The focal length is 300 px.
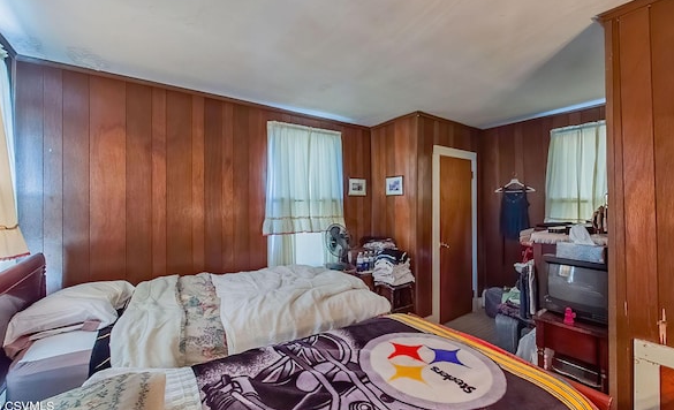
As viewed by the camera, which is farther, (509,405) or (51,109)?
(51,109)

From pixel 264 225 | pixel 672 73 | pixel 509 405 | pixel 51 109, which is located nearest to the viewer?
pixel 509 405

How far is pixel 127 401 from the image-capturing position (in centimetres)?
83

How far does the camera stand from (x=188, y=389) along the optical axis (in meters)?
1.07

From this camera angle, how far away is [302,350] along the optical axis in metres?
1.37

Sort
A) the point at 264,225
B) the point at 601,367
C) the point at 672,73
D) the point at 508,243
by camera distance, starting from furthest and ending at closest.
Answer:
the point at 508,243
the point at 264,225
the point at 601,367
the point at 672,73

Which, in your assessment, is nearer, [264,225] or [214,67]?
[214,67]

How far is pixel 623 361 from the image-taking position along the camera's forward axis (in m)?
1.62

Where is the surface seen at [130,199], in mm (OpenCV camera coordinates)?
(-1733, -45, 2489)

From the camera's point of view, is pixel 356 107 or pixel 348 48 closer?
pixel 348 48

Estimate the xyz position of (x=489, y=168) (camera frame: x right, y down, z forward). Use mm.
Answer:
(2105, -507, 4211)

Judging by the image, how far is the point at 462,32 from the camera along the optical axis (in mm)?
1824

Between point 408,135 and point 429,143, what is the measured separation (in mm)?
277

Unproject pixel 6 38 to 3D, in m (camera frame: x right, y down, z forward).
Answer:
(-2.11, -1.06, 1.87)

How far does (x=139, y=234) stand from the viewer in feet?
8.30

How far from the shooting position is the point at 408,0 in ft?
5.02

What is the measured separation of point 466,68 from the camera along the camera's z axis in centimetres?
232

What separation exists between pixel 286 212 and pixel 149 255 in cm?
133

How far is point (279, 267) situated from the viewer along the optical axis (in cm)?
287

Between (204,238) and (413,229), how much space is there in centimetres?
224

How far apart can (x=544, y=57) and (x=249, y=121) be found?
102 inches

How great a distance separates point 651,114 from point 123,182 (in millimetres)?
3477

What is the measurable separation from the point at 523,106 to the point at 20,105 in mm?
4448
